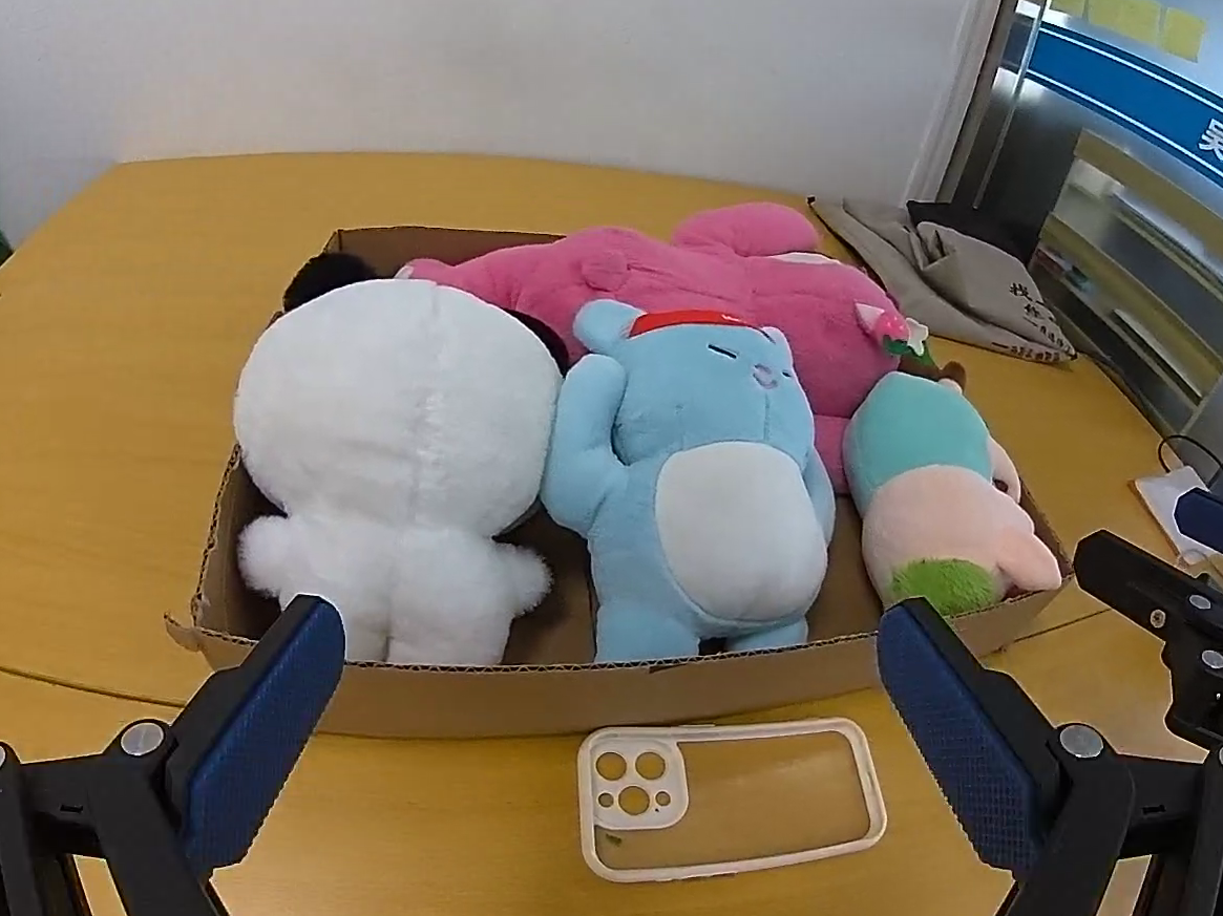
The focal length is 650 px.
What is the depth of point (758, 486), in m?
0.27
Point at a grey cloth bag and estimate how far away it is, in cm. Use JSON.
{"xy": [962, 288], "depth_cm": 66.9}
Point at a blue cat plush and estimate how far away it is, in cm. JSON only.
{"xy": [687, 472], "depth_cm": 27.3}
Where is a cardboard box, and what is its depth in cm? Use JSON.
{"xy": [547, 685], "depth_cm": 22.0}
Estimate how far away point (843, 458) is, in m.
0.39
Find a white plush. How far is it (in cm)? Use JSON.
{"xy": [396, 410], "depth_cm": 23.6}
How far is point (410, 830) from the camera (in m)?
0.22
